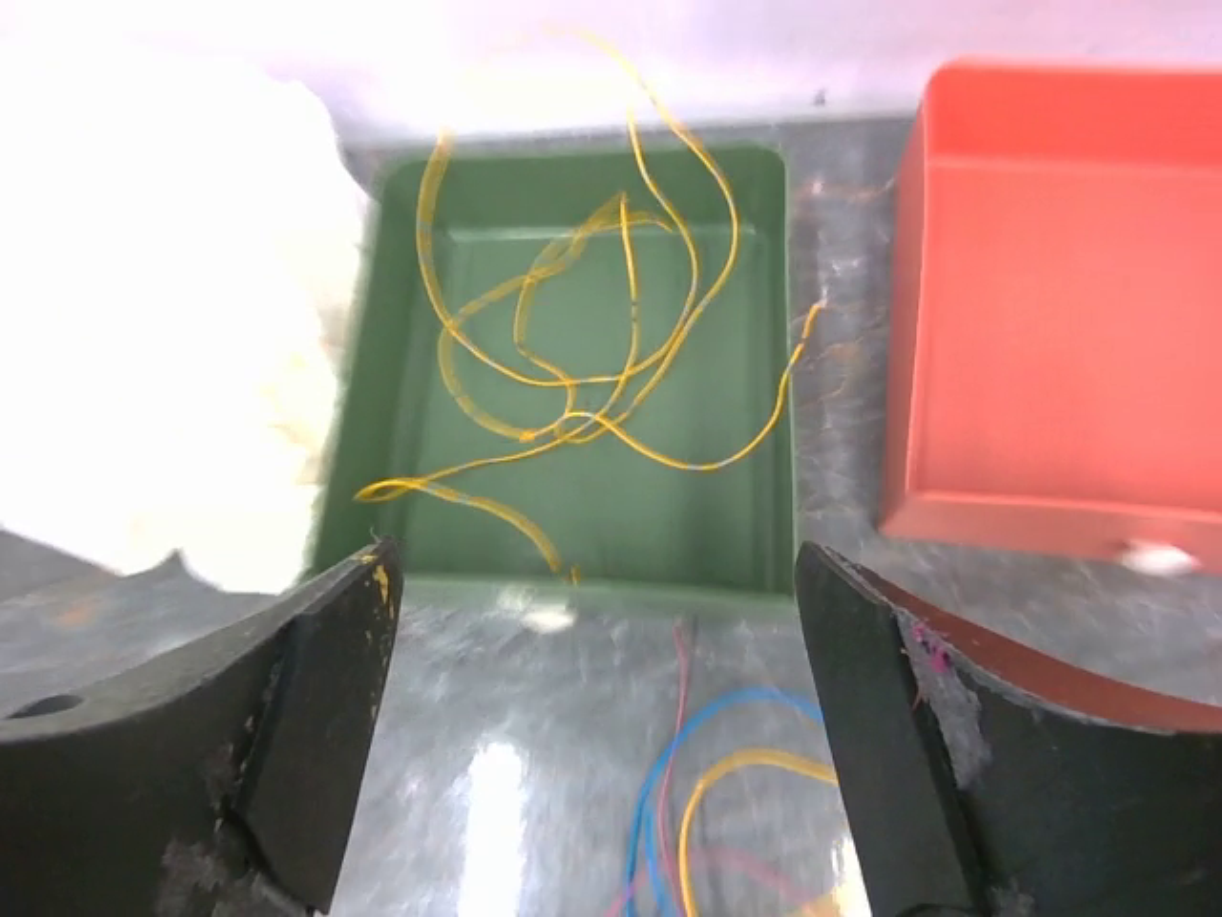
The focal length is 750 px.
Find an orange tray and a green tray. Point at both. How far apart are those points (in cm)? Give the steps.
Orange tray: at (1054, 386), depth ≈ 32.5 cm
Green tray: at (634, 520), depth ≈ 32.9 cm
Difference across the image ≈ 19.4 cm
Depth difference = 32.9 − 32.5 = 0.4 cm
Straight-line distance = √(difference across the image² + depth difference²) = √(19.4² + 0.4²) = 19.4 cm
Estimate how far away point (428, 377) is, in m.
0.363
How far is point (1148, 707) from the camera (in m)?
0.070
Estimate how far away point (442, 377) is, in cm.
36.3
